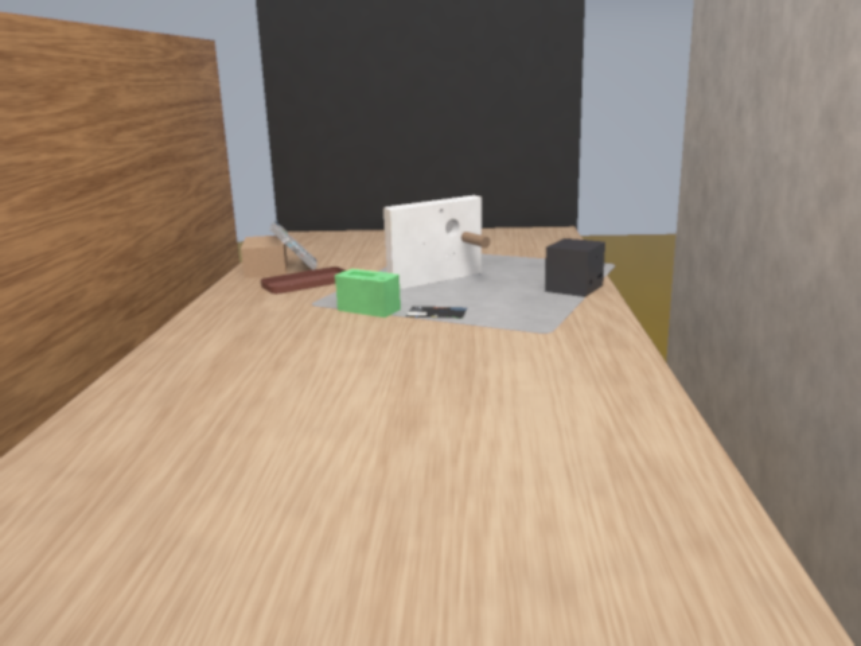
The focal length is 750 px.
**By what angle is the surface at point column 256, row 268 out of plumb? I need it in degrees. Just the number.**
0

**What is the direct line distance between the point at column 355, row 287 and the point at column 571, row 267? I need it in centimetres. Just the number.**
33.7

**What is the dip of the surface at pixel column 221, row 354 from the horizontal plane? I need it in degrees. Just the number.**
0

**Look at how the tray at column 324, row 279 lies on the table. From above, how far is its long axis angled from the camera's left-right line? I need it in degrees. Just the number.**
32

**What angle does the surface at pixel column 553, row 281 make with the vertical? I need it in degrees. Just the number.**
0

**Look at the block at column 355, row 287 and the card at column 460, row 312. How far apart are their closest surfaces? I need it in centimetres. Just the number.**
1.4

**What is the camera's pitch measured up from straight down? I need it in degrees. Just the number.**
72

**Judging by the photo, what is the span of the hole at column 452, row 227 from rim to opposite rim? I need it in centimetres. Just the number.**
3.0

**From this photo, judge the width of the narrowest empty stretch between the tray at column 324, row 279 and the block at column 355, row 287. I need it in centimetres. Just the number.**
12.5

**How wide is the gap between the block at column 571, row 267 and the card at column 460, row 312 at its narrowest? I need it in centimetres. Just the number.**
14.9

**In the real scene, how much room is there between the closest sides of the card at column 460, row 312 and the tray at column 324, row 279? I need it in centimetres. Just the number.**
19.8

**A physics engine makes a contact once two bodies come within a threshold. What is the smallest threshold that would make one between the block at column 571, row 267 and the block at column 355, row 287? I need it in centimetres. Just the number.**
24.1

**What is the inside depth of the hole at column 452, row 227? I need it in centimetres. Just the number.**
1.9

